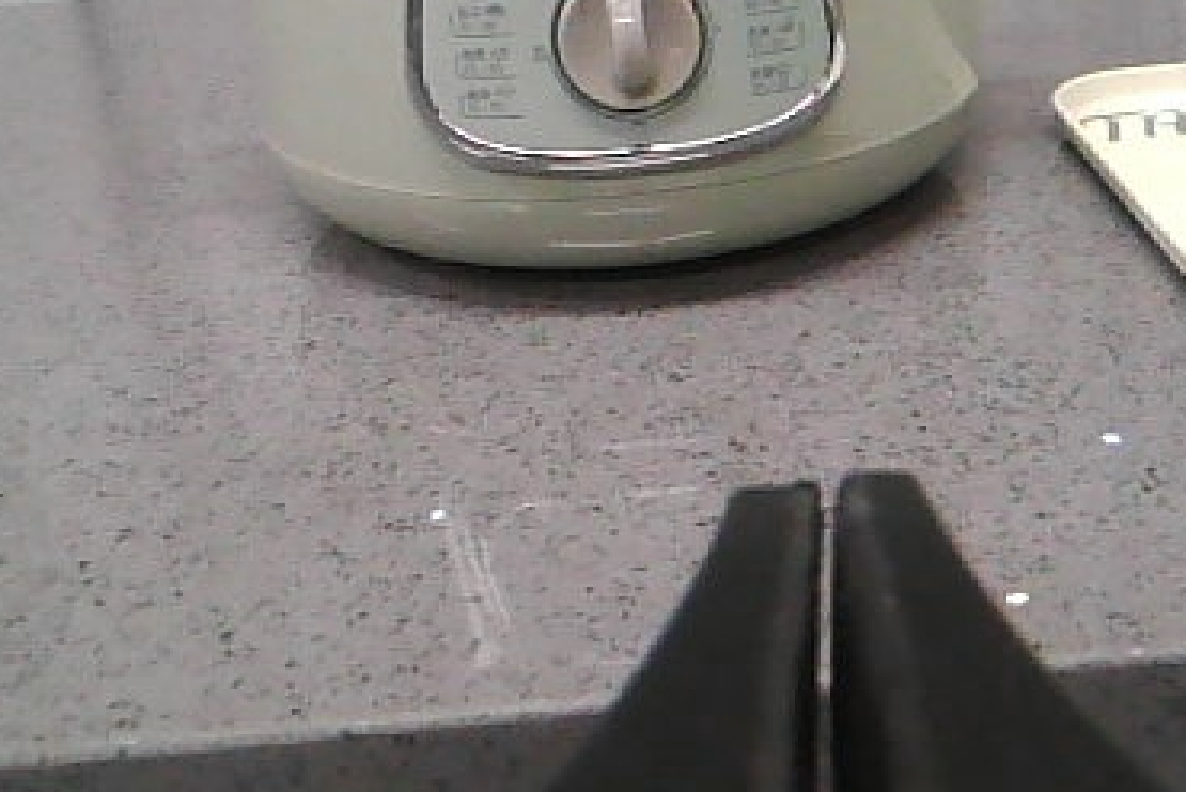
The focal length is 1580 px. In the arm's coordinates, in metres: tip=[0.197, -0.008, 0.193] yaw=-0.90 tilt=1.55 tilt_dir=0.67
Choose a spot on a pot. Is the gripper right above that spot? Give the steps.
Pot: at (597, 11)
Going straight down, the gripper lands: below the image
Offset right in the image ≈ -0.052 m
Offset up in the image ≈ 0.303 m
Image right, in the arm's axes = (cos(yaw), sin(yaw)) = (cos(-0.90), sin(-0.90)) = (0.622, -0.783)
Image up, in the arm's axes = (-sin(yaw), cos(yaw)) = (0.783, 0.622)
Move = offset right × image right + offset up × image up = -0.052 × (0.622, -0.783) + 0.303 × (0.783, 0.622) = (0.205, 0.229) m
Target = tip + move = (0.197, -0.008) + (0.205, 0.229) = (0.402, 0.221) m
Distance to move = √(0.205² + 0.229²) = 0.307 m
Lined up (within 0.02 m)? 0.307 ≥ 0.02, so no
